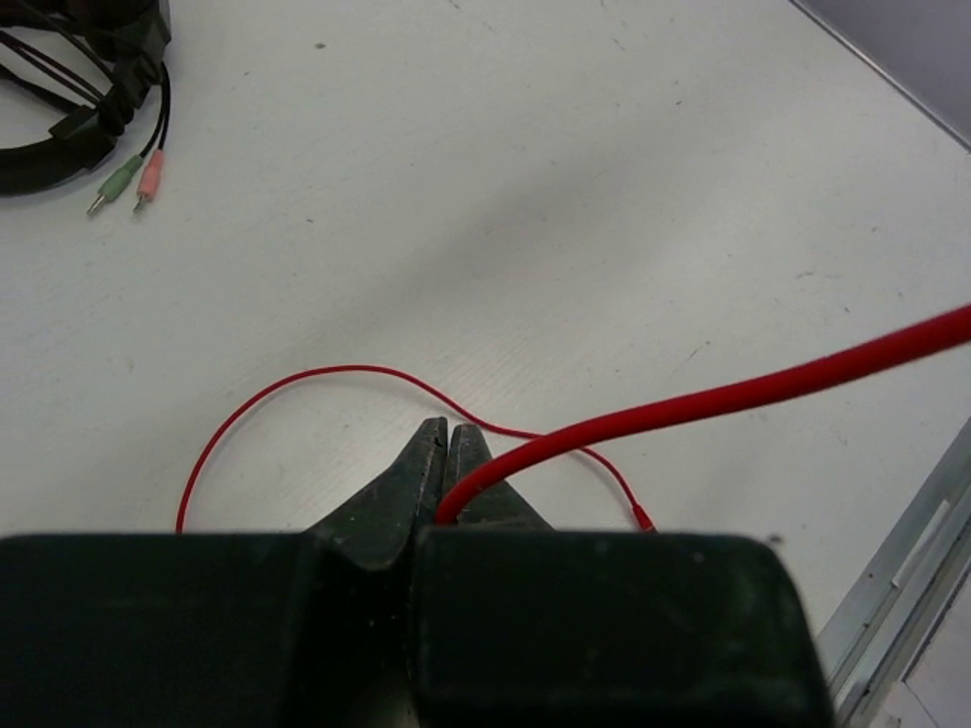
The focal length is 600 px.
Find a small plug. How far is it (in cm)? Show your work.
Pixel: (123, 175)
Opposite edges: (87, 213), (141, 159)
Size in pixels = √((141 − 87)² + (213 − 159)²) = 76 px
Real size ≈ 4.4 cm
Distance = focal length × real size / size in pixels = 600 × 4.4 / 76 = 34.7 cm
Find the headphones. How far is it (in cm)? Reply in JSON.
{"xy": [129, 31], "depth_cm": 33.0}
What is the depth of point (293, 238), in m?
0.35
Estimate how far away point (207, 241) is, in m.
0.34
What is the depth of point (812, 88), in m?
0.49
